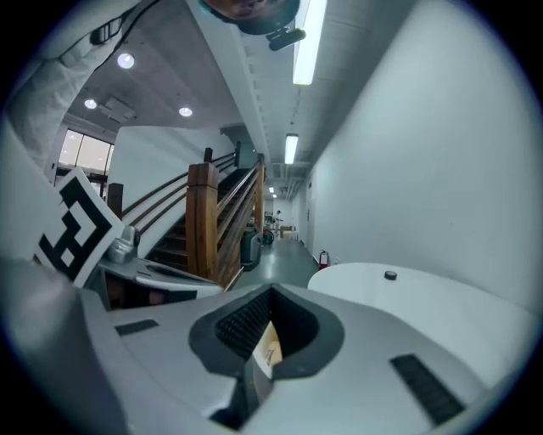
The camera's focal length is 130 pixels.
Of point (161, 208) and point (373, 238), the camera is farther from point (161, 208).
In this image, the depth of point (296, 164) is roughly 3.27 m.
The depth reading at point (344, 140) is 1.32 m.
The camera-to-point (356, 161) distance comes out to 1.10 m.
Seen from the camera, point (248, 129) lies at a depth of 1.86 m.
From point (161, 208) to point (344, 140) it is 2.85 m.
